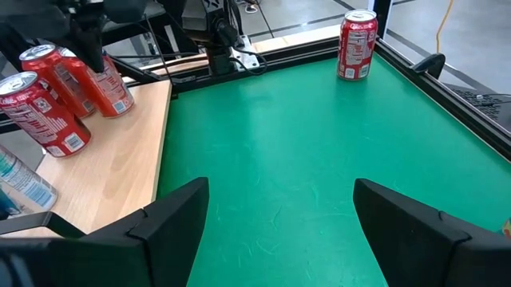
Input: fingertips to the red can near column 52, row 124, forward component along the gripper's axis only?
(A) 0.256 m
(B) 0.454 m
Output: A
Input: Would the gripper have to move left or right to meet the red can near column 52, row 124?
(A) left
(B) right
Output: A
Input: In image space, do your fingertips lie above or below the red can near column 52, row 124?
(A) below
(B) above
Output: A
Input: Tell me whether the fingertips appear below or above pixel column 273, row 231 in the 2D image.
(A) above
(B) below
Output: A
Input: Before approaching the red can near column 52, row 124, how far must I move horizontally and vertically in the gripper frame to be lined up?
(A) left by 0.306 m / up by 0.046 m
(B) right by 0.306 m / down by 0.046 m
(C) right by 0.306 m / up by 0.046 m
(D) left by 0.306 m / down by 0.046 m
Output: D
